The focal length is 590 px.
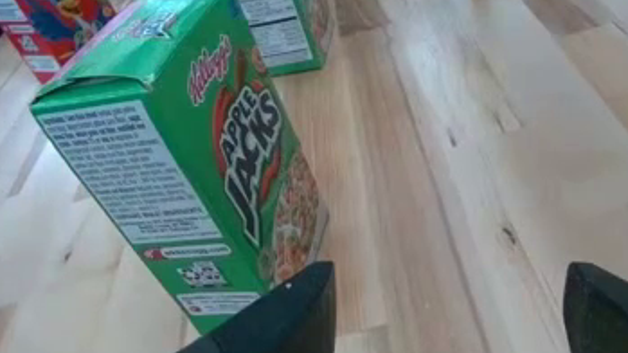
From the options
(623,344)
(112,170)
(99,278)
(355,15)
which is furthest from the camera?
(355,15)

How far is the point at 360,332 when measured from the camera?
0.235 metres

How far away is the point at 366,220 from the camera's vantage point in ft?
0.932

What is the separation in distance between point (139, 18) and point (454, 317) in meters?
0.160

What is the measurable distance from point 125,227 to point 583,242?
180 mm

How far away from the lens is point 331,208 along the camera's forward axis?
0.985 feet

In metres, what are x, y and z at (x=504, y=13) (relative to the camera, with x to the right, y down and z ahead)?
(0.137, -0.117, 0.402)

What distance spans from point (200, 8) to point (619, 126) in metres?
0.207

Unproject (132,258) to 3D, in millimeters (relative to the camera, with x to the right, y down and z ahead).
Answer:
(-94, 43, 321)

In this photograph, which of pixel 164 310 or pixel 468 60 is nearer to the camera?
pixel 164 310

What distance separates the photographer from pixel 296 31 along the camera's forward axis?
402 mm

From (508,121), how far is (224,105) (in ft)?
0.548

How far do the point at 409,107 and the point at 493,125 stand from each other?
5.8cm

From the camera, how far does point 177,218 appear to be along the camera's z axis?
0.207 meters

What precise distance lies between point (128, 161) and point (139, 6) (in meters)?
0.065

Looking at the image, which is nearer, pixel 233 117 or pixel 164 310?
pixel 233 117

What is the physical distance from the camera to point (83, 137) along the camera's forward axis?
7.41 inches

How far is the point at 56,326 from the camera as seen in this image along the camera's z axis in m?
0.299

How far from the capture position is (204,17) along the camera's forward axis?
0.207m

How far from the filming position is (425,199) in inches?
11.12

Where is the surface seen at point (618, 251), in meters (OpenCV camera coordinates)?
(0.124, 0.030, 0.221)

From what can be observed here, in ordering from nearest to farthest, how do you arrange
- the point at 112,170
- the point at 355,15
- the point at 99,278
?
the point at 112,170 → the point at 99,278 → the point at 355,15

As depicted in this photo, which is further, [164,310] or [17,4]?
[17,4]
